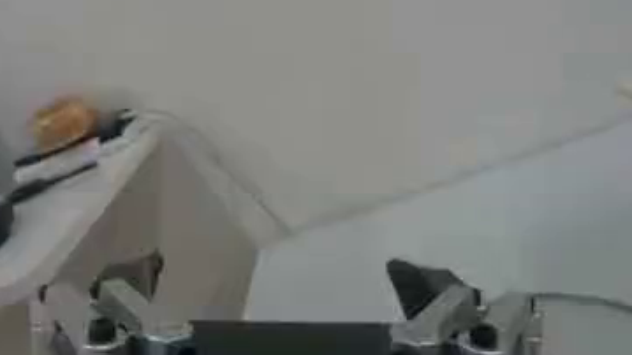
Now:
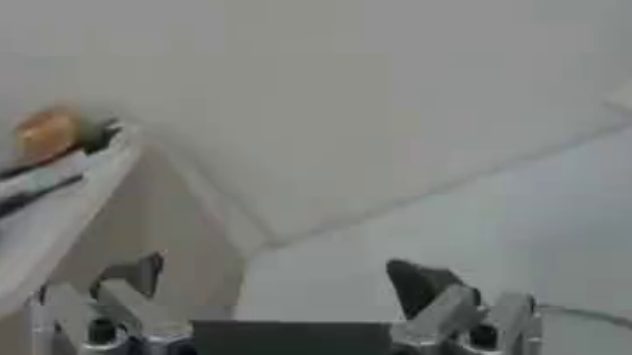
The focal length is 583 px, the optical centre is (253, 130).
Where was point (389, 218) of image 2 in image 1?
[401, 208]
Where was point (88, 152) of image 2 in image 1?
[102, 140]
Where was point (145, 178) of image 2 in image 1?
[158, 166]
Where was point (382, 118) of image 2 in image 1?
[395, 108]
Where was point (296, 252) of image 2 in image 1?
[308, 240]
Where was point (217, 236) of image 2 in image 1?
[229, 224]
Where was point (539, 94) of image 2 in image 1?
[553, 84]
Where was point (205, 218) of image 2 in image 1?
[217, 207]
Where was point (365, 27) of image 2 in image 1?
[377, 16]
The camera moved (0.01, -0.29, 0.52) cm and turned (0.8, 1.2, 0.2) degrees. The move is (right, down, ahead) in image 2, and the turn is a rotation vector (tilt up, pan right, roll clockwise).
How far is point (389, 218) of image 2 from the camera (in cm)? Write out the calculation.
In image 1: (401, 208)
Lens distortion: small
Corrected for the turn = (401, 208) rotated by (-0.8, -1.2, -0.2) degrees = (389, 215)
Disparity in y = 215 − 218 = -3 px, too small to triangulate
Depth ≈ 69.5 cm
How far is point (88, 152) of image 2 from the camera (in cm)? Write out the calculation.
In image 1: (102, 140)
Lens distortion: small
Corrected for the turn = (102, 140) rotated by (-0.8, -1.2, -0.2) degrees = (89, 149)
Disparity in y = 149 − 152 = -3 px, too small to triangulate
Depth ≈ 68.8 cm
